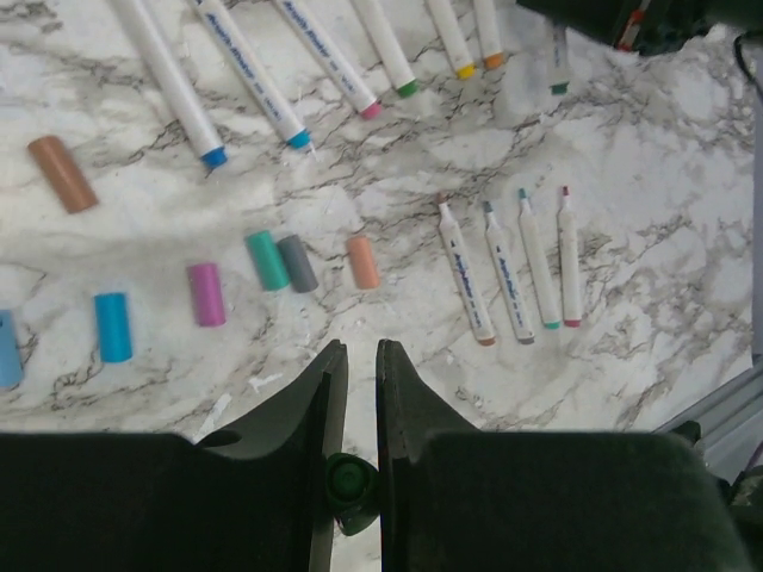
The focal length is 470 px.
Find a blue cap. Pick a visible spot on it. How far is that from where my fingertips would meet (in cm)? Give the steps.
Where the fingertips would meet: at (363, 350), depth ~ 14.9 cm
Blue cap: at (112, 318), depth ~ 20.4 cm
Ahead = object depth - fingertip depth = 20.4 - 14.9 = 5.5 cm
Right of the fingertips ~ -11.3 cm
Down from the fingertips ~ -0.7 cm
Distance = sqrt(ahead**2 + right**2 + down**2) = sqrt(5.5**2 + (-11.3)**2 + (-0.7)**2) = 12.6 cm
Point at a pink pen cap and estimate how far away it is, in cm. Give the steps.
Pixel: (203, 274)
Edges: (201, 263), (212, 325)
Span in the image = sqrt((212 - 201)**2 + (325 - 263)**2) = 63 px
Actual span ~ 3.0 cm
Depth = focal length * actual span / span in the image = 470 * 3.0 / 63 = 22.4 cm
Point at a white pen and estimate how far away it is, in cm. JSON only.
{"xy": [141, 36], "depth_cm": 20.4}
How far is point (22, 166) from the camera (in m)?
0.189
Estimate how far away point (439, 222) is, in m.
0.306
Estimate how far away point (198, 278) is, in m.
0.224
